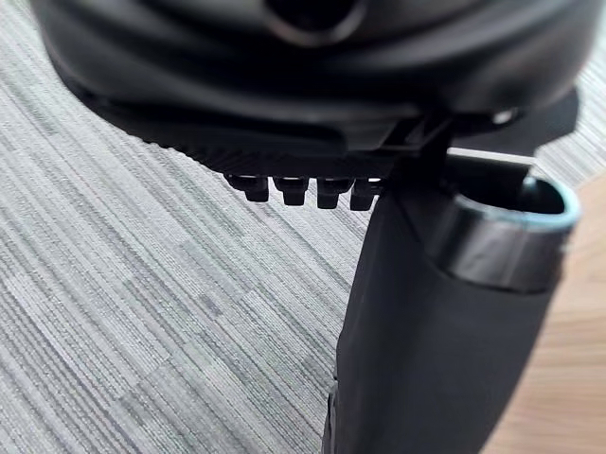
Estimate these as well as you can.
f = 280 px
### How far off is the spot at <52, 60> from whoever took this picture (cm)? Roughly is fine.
~4 centimeters

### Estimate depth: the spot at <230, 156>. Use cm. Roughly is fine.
~7 centimeters

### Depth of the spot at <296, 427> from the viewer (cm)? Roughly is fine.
~43 centimeters

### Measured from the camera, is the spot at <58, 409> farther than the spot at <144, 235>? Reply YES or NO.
NO

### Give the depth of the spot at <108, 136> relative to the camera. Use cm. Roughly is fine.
~54 centimeters

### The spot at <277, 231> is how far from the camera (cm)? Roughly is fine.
~56 centimeters

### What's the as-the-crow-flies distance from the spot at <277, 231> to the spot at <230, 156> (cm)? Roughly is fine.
~50 centimeters

